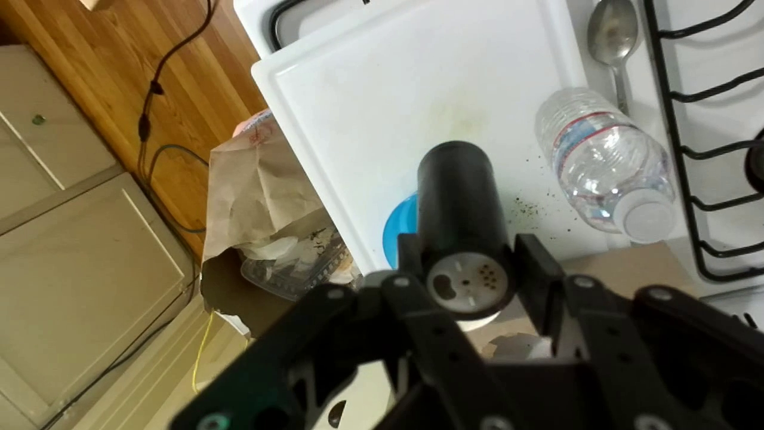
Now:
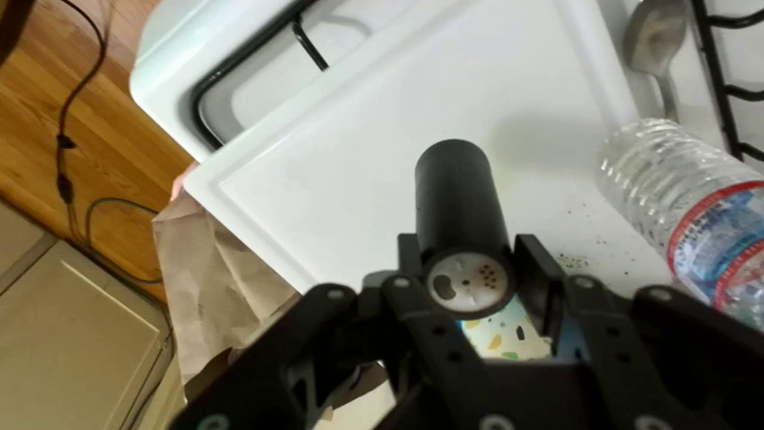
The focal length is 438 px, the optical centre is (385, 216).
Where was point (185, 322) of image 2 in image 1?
[217, 220]
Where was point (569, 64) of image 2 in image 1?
[540, 37]
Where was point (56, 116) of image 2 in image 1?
[155, 64]
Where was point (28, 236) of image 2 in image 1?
[103, 160]
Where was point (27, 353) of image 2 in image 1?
[74, 255]
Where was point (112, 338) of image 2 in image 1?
[144, 267]
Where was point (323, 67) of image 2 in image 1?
[366, 2]
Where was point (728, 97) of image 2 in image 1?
[672, 101]
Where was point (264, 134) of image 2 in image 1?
[314, 45]
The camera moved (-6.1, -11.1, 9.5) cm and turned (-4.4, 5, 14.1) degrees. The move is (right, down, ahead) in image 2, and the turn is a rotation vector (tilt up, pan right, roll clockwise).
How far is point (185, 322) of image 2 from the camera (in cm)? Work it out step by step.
Match in image 1: (217, 220)
Lens distortion: small
With the camera's turn undone = (217, 220) rotated by (4.4, -5, -14.1) degrees = (174, 233)
Disparity in y = 233 - 322 = -89 px
Pixels from centre = 233 - 216 = 17 px
Depth = (focal length * move down - pixels from centre * move ahead) / disparity = (438 * (-11.1) - 17 * 9.5) / (-89) = (-4861.8 - 161.5) / (-89) = -5023.3 / (-89) = 56.4 cm
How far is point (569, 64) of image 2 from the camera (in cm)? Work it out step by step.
Match in image 1: (540, 37)
Lens distortion: small
With the camera's turn undone = (540, 37) rotated by (4.4, -5, -14.1) degrees = (451, -27)
Disparity in x = 451 - 569 = -118 px
Pixels from centre = 451 - 385 = 66 px
Depth = (focal length * move right - pixels from centre * move ahead) / disparity = (438 * (-6.1) - 66 * 9.5) / (-118) = (-2671.8 - 627) / (-118) = -3298.8 / (-118) = 28.0 cm
